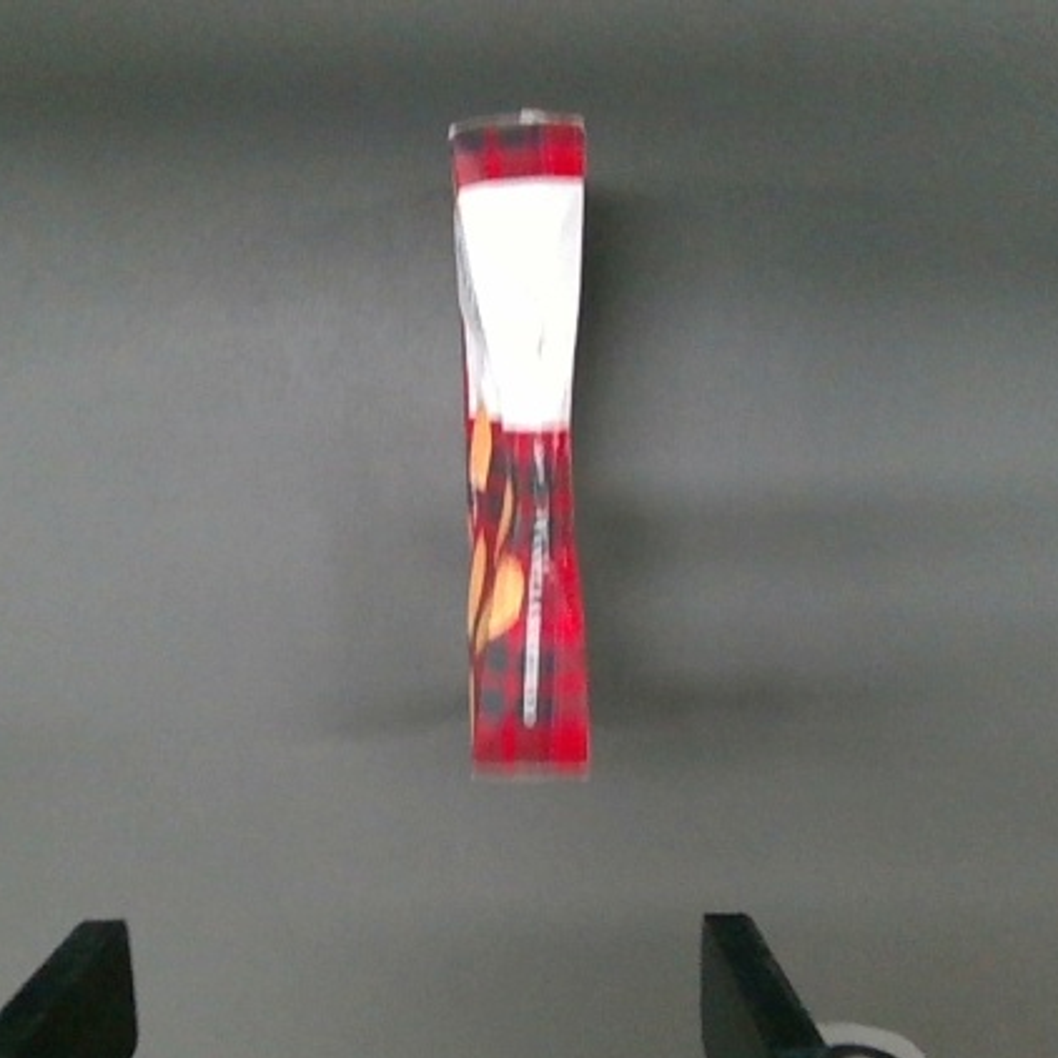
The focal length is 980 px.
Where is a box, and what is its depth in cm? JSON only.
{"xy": [522, 439], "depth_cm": 31.9}
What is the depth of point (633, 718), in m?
0.431
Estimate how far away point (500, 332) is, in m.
0.310
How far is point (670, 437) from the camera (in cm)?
40.3
